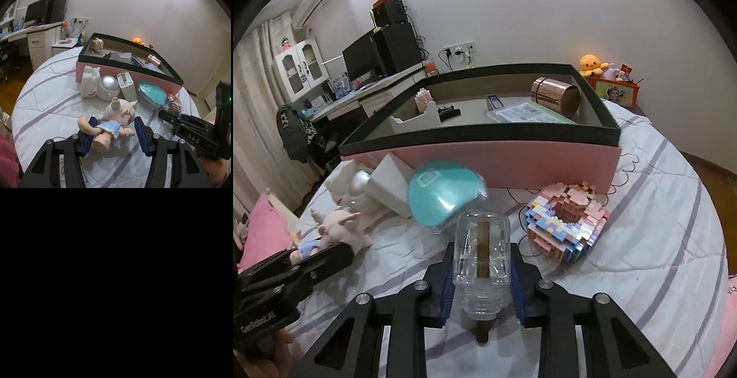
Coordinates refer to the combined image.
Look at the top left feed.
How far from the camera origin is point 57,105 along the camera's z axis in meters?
0.123

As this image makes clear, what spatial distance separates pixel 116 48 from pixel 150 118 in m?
0.304

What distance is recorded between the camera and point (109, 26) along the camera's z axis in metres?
1.067

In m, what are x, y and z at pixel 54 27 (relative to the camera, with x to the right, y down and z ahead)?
(-0.749, -0.818, 0.706)

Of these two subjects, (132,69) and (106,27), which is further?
(106,27)

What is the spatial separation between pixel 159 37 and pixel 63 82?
5.162 ft

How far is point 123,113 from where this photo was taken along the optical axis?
0.343 ft

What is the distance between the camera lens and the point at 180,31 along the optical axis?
1.002 meters

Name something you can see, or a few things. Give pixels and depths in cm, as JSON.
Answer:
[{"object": "pig doll", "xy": [113, 120], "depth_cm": 9.8}, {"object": "white charger", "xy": [127, 87], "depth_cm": 14.7}, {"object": "teal heart-shaped case", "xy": [152, 93], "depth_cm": 16.9}, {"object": "silver dome", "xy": [109, 86], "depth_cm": 14.5}]

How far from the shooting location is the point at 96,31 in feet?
3.624

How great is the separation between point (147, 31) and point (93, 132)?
1524 millimetres

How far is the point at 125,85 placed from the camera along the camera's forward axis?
14.8cm

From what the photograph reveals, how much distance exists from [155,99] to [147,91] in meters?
0.021

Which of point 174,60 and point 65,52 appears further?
point 174,60

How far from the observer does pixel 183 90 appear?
1.020ft

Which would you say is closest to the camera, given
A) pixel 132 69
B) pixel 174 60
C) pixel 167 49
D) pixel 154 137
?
pixel 154 137

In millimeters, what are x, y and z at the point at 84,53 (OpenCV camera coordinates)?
(-72, -96, 193)

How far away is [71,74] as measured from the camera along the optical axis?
181 mm
